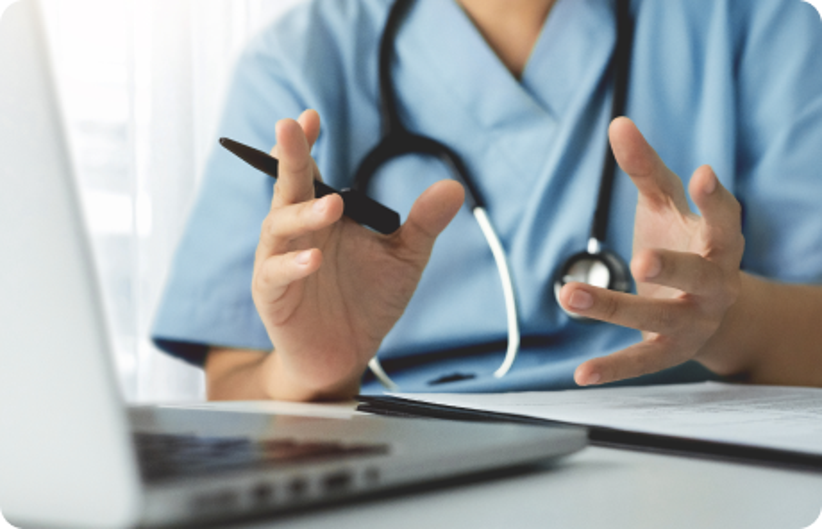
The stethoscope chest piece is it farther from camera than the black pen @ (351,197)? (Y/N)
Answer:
Y
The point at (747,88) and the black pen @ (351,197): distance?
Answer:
354 mm
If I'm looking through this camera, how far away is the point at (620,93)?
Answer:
755 mm
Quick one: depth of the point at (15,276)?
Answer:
321 mm
